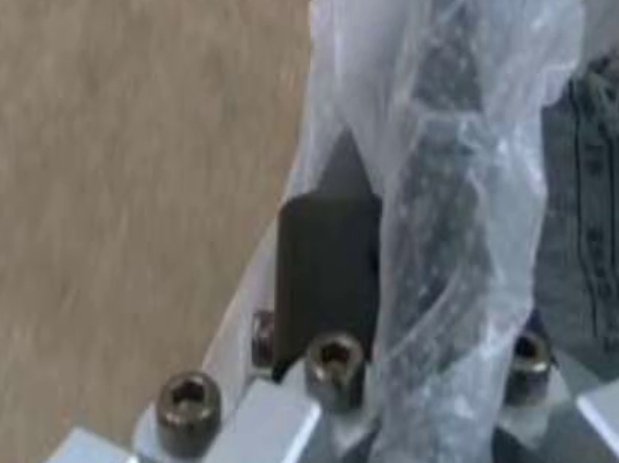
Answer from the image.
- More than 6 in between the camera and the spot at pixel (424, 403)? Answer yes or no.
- no
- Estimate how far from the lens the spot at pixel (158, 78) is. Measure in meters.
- 0.440 m
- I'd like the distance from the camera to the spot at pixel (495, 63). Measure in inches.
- 3.9 in
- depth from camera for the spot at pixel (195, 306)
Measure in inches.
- 16.7 in
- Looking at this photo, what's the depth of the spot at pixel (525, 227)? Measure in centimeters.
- 9.8 cm
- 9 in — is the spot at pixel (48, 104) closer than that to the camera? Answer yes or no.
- no
